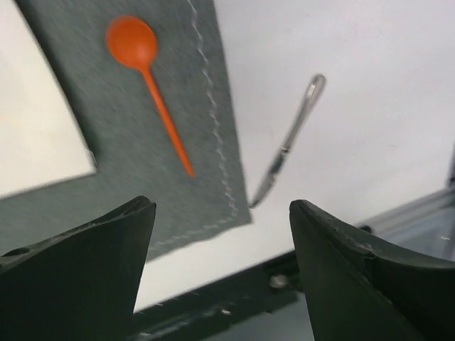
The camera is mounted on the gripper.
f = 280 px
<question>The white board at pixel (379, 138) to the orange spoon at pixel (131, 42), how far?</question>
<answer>33.8 centimetres</answer>
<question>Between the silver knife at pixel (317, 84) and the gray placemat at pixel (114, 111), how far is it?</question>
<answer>22.5 centimetres</answer>
